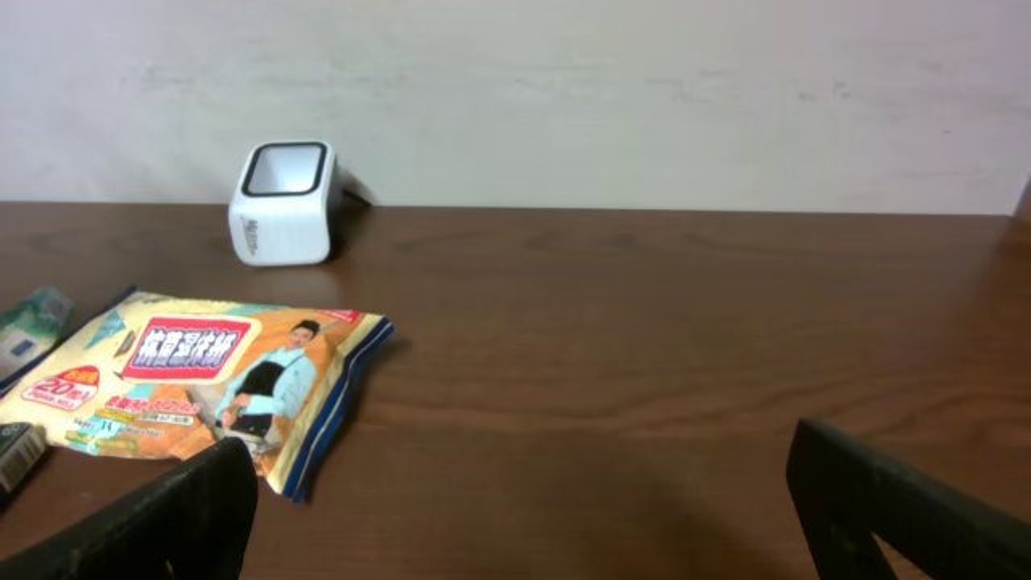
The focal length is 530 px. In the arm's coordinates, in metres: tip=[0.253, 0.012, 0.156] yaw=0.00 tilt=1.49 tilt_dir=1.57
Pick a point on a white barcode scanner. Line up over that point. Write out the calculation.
White barcode scanner: pixel (287, 198)
Going straight down, the gripper lands: below the image
Error right in the image ~ -0.204 m
Error up in the image ~ 0.382 m
Image right, in the arm's axes = (cos(yaw), sin(yaw)) = (cos(0.00), sin(0.00)) = (1.000, 0.000)
Image up, in the arm's axes = (-sin(yaw), cos(yaw)) = (0.000, 1.000)
Move = error right * image right + error up * image up = -0.204 * (1.000, 0.000) + 0.382 * (0.000, 1.000) = (-0.204, 0.382) m
Goal = tip + move = (0.253, 0.012) + (-0.204, 0.382) = (0.049, 0.394) m
Distance to move = sqrt((-0.204)**2 + 0.382**2) = 0.433 m
Lined up already (within 0.02 m)? 0.433 >= 0.02, so no
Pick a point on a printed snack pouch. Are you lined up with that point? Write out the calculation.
Printed snack pouch: pixel (181, 372)
Going straight down, the gripper lands: below the image
Error right in the image ~ -0.198 m
Error up in the image ~ 0.178 m
Image right, in the arm's axes = (cos(yaw), sin(yaw)) = (cos(0.00), sin(0.00)) = (1.000, 0.000)
Image up, in the arm's axes = (-sin(yaw), cos(yaw)) = (0.000, 1.000)
Move = error right * image right + error up * image up = -0.198 * (1.000, 0.000) + 0.178 * (0.000, 1.000) = (-0.198, 0.178) m
Goal = tip + move = (0.253, 0.012) + (-0.198, 0.178) = (0.055, 0.190) m
Distance to move = sqrt((-0.198)**2 + 0.178**2) = 0.266 m
Lined up (within 0.02 m)? 0.266 >= 0.02, so no
